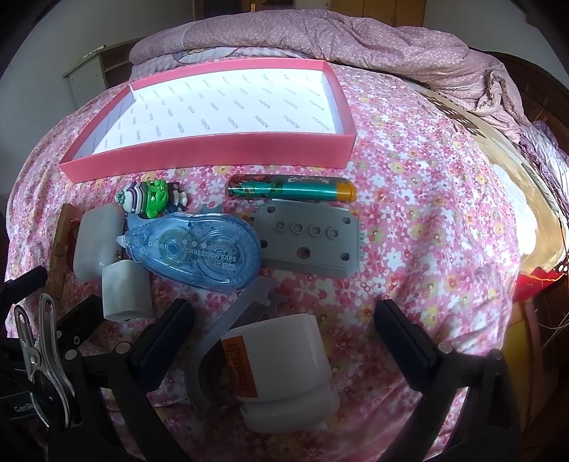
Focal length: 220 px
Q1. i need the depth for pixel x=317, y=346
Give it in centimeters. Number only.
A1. 7.4

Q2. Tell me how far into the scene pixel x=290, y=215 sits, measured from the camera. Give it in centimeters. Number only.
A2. 12.9

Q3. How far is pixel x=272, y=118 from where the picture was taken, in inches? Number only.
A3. 7.2

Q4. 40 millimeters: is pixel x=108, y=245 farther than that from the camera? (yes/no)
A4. yes

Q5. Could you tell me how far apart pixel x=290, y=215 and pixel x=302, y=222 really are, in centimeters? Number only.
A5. 0.8

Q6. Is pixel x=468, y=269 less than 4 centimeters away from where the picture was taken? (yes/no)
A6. no

